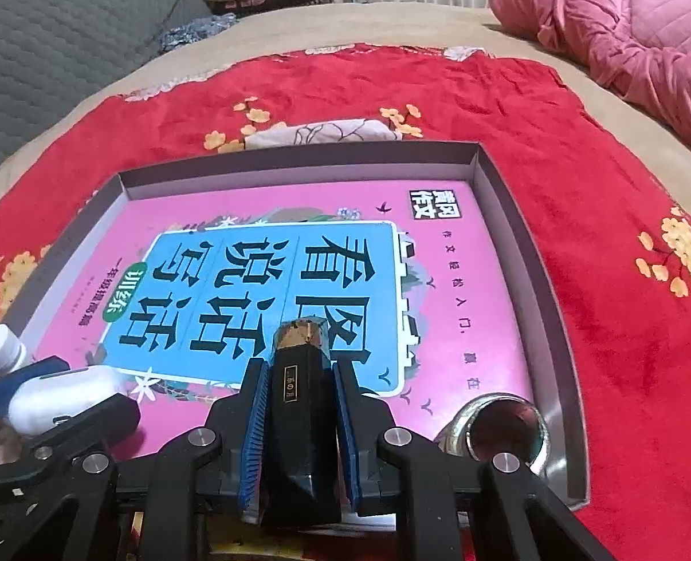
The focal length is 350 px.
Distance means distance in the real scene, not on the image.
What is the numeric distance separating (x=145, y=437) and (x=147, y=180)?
220 mm

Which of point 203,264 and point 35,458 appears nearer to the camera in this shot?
point 35,458

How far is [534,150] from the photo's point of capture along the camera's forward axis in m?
0.28

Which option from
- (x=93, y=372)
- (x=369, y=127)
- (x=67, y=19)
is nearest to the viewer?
(x=93, y=372)

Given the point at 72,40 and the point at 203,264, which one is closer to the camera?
the point at 203,264

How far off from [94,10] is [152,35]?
0.979 feet

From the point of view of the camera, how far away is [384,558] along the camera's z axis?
10.1cm

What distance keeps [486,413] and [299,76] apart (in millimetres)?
450

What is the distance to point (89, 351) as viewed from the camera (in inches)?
6.42

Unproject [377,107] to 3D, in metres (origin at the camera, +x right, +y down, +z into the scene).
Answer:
(0.037, -0.174, 0.328)

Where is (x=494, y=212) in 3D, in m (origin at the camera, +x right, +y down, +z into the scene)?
(0.092, -0.041, 0.201)

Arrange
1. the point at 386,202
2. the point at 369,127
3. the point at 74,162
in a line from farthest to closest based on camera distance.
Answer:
the point at 74,162, the point at 369,127, the point at 386,202

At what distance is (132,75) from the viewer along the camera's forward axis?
73.3 centimetres

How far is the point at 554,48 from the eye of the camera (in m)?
0.56

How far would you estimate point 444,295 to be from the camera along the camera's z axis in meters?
0.17

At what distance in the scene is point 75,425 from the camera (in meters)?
0.09

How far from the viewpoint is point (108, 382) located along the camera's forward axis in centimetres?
12.2

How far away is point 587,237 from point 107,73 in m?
1.19

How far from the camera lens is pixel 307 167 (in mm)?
249

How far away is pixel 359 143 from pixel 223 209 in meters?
0.11

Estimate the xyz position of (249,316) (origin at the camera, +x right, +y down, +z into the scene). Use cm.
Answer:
(-4.8, 1.9, 17.4)

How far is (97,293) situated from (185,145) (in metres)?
0.19
